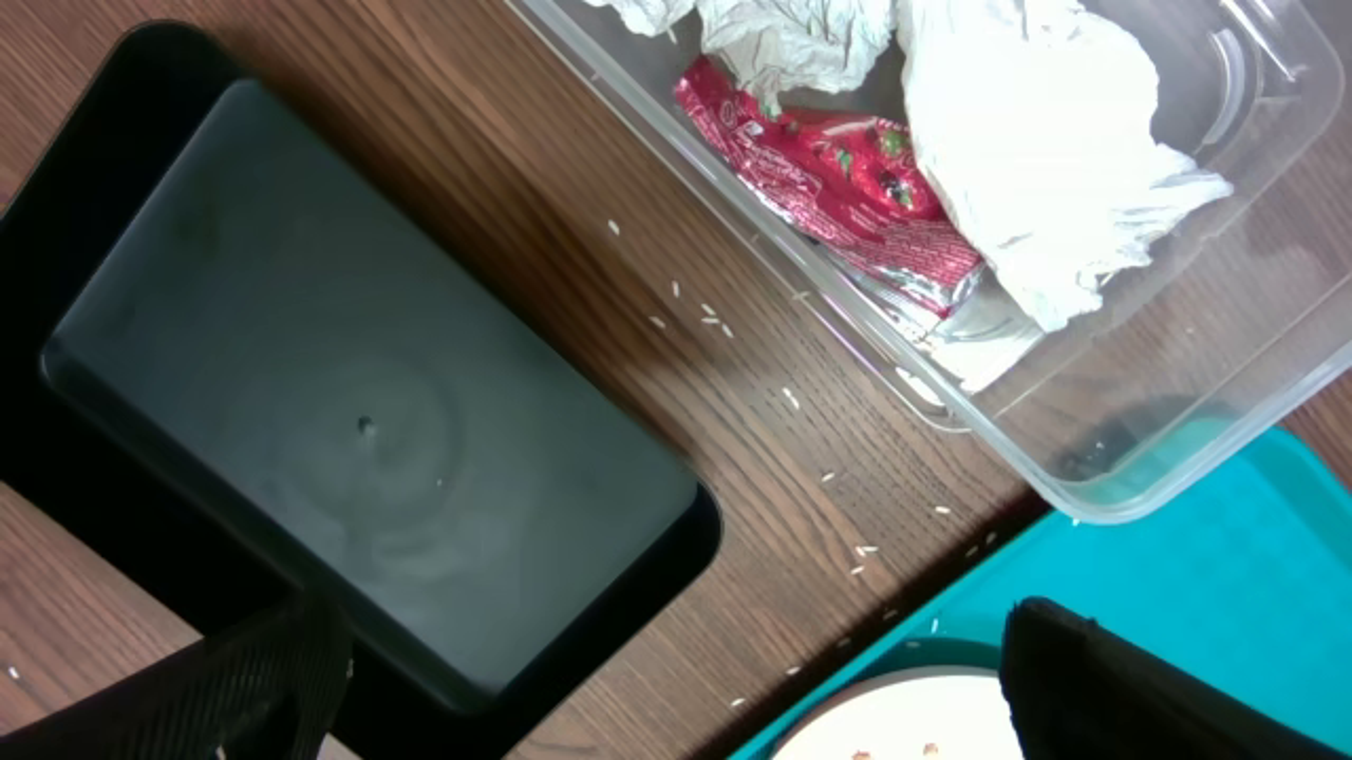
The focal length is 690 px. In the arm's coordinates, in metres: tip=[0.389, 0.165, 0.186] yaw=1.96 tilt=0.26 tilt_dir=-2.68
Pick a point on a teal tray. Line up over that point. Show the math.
Teal tray: pixel (1213, 581)
Spot straight below the gripper: (684, 373)
Error right in the picture ~ 0.226 m
Error up in the picture ~ -0.086 m
Picture right, in the arm's axes = (cos(yaw), sin(yaw)) = (cos(1.96), sin(1.96)) = (-0.379, 0.925)
Picture up, in the arm's axes = (-sin(yaw), cos(yaw)) = (-0.925, -0.379)
Move = error right * picture right + error up * picture up = 0.226 * (-0.379, 0.925) + (-0.086) * (-0.925, -0.379) = (-0.006, 0.242) m
Target = tip + move = (0.389, 0.165) + (-0.006, 0.242) = (0.383, 0.407) m
Distance to move = sqrt((-0.006)**2 + 0.242**2) = 0.242 m
Already lined up (within 0.02 m)? 0.242 >= 0.02, so no
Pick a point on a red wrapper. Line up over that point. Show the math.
Red wrapper: pixel (824, 161)
Spot straight below the gripper: (684, 373)
Error right in the picture ~ 0.047 m
Error up in the picture ~ 0.080 m
Picture right, in the arm's axes = (cos(yaw), sin(yaw)) = (cos(1.96), sin(1.96)) = (-0.379, 0.925)
Picture up, in the arm's axes = (-sin(yaw), cos(yaw)) = (-0.925, -0.379)
Move = error right * picture right + error up * picture up = 0.047 * (-0.379, 0.925) + 0.080 * (-0.925, -0.379) = (-0.092, 0.013) m
Target = tip + move = (0.389, 0.165) + (-0.092, 0.013) = (0.297, 0.178) m
Distance to move = sqrt((-0.092)**2 + 0.013**2) = 0.093 m
Already lined up (within 0.02 m)? 0.093 >= 0.02, so no
